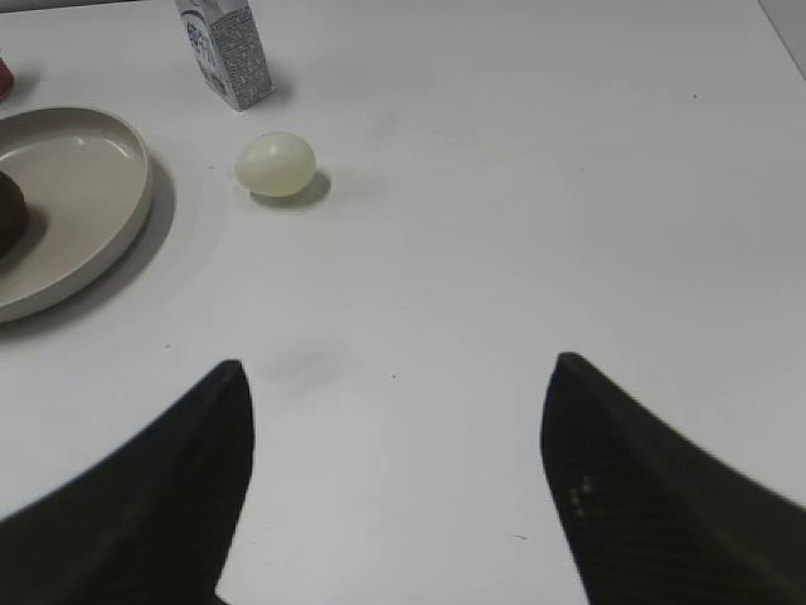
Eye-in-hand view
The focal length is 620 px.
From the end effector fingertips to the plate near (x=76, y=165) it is 41.7 cm.
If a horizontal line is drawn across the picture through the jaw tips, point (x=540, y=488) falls below it.
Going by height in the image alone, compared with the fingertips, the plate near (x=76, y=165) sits higher.
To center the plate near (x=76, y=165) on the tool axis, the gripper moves 22.6 cm left and 3.8 cm down.
